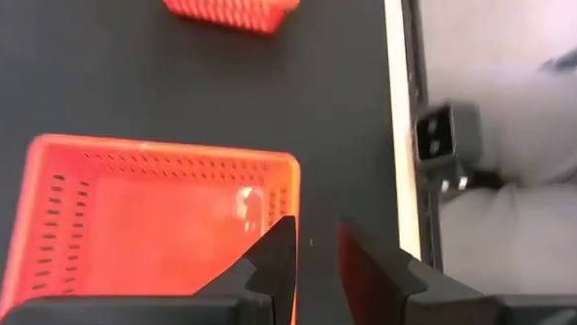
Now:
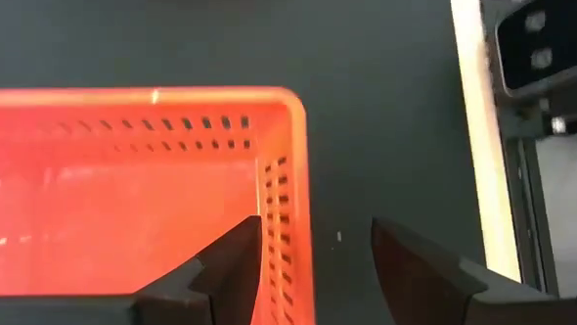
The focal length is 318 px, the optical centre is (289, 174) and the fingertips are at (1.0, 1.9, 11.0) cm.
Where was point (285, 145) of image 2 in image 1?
[286, 183]
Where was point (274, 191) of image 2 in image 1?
[276, 208]
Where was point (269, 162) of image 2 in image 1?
[273, 190]
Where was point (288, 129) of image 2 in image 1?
[289, 175]
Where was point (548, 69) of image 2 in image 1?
[436, 153]
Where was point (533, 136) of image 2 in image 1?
[435, 190]
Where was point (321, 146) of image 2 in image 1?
[305, 183]
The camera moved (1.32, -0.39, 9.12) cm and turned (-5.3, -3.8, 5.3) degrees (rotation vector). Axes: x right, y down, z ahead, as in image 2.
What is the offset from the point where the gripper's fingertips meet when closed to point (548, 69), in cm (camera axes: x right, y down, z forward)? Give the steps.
In image 1: (436, 153)
Lens distortion: small
With the camera's turn undone = (436, 153) rotated by (5.3, 3.8, -5.3) degrees = (460, 107)
Shift in x = 460 - 548 = -88 px
Pixels from centre = 460 - 289 = 171 px
Depth = (focal length · move right - pixels from centre · move ahead) / shift = (318 · 1.32 - 171 · 9.12) / (-88) = (419.76 - 1559.52) / (-88) = -1139.76 / (-88) = 13.0 cm
Right of the camera ≈ 10.8 cm
Down from the camera ≈ -4.3 cm
Offset = (right, down, depth) - fingertips = (10.8, -4.3, 13.0) - (1.0, 1.9, 11.0) = (9.8, -6.2, 2.0) cm
Would closing now pinch that exact spot? no
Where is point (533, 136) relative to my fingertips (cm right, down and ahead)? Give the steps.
In image 1: (435, 190)
Lens distortion: small
With the camera's turn undone = (435, 190) rotated by (5.3, 3.8, -5.3) degrees = (461, 146)
Shift in x = 461 - 533 = -72 px
Pixels from centre = 461 - 289 = 172 px
Depth = (focal length · move right - pixels from centre · move ahead) / shift = (318 · 1.32 - 172 · 9.12) / (-72) = (419.76 - 1568.64) / (-72) = -1148.88 / (-72) = 16.0 cm
Right of the camera ≈ 12.5 cm
Down from the camera ≈ -1.9 cm
Offset = (right, down, depth) - fingertips = (12.5, -1.9, 16.0) - (1.0, 1.9, 11.0) = (11.5, -3.8, 5.0) cm
Would closing now pinch that exact spot? no
